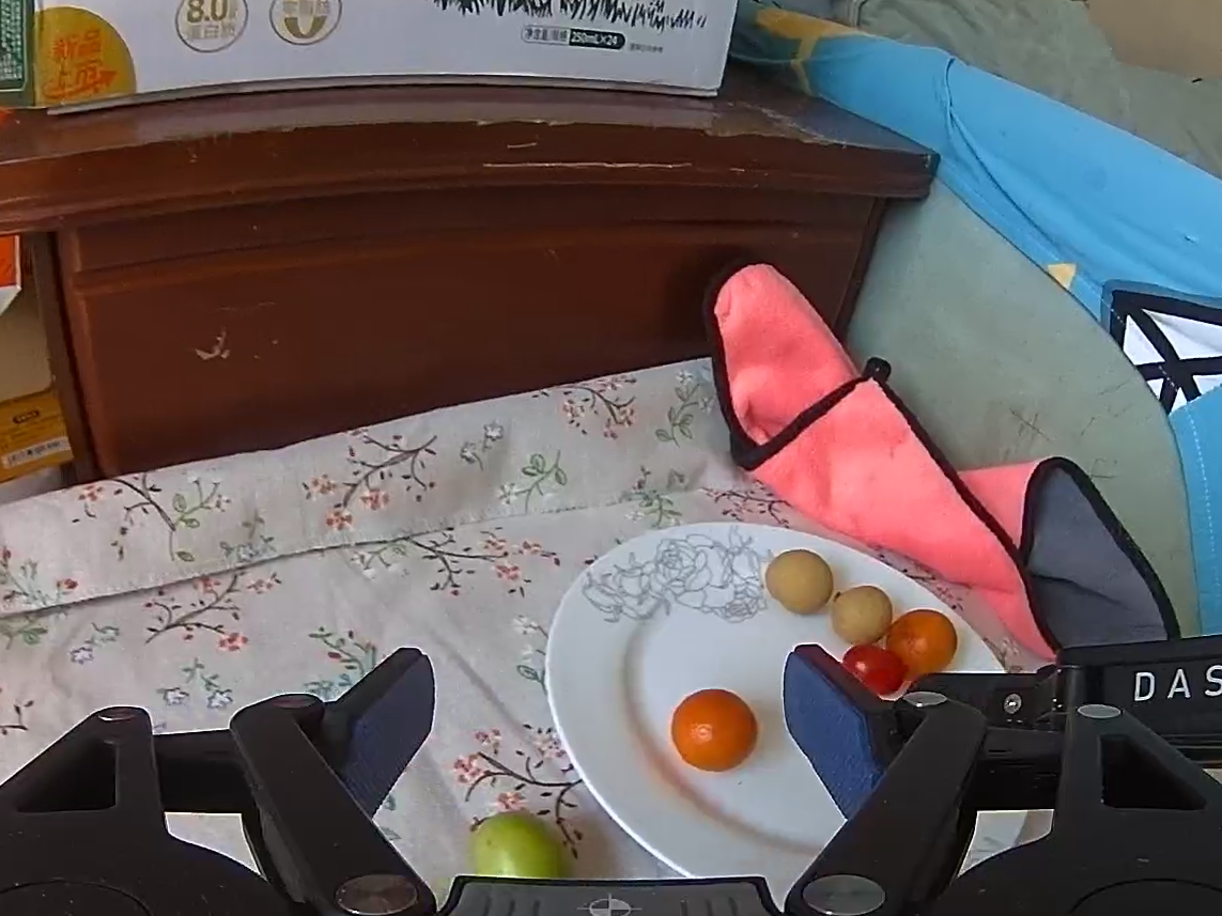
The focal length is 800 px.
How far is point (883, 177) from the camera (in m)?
0.41
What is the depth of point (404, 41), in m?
0.31
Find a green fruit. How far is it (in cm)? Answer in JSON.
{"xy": [519, 847], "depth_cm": 21.2}
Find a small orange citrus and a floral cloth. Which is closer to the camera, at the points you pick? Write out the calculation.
Small orange citrus: pixel (714, 729), depth ≈ 25.8 cm
Floral cloth: pixel (185, 588), depth ≈ 29.8 cm
Comparison: 25.8 < 29.8
Closer: small orange citrus
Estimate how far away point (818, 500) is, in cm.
42.0
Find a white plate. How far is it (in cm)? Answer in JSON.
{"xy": [613, 663], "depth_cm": 29.7}
